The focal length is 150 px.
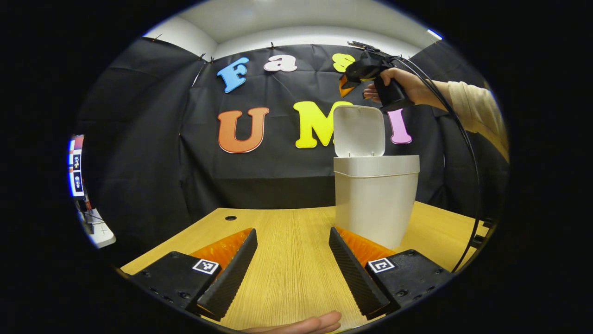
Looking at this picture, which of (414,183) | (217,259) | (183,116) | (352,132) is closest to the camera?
(217,259)

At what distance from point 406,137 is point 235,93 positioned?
3.473 ft

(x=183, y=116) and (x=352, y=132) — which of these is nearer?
(x=352, y=132)

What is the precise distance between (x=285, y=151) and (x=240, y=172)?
25.8cm

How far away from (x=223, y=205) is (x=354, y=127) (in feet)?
2.491

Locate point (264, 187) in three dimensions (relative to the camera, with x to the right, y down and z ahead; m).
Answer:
(-0.146, 0.094, 0.720)

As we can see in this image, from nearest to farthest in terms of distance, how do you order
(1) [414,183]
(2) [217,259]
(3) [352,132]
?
(2) [217,259] → (1) [414,183] → (3) [352,132]

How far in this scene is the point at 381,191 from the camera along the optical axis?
25.5 cm

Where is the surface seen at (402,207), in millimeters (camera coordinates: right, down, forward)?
(243, 92, 258)

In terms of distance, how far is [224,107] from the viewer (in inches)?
27.58

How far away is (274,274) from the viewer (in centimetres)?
23.9

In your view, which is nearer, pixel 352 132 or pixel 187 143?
pixel 352 132

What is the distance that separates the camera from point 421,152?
68.3 centimetres

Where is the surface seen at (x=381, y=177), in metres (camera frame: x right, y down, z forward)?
(0.168, 0.014, 0.251)

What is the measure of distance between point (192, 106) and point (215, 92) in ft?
0.566

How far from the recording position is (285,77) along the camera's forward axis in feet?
2.325

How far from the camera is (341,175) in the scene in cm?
34.0

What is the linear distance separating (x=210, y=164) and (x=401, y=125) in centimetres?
112.8

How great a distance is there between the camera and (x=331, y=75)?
729 mm

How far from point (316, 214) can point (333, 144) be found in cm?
39.5

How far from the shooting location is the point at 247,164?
71.9 cm

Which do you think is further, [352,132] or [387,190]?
[352,132]

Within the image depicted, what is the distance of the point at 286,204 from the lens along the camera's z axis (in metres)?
0.731
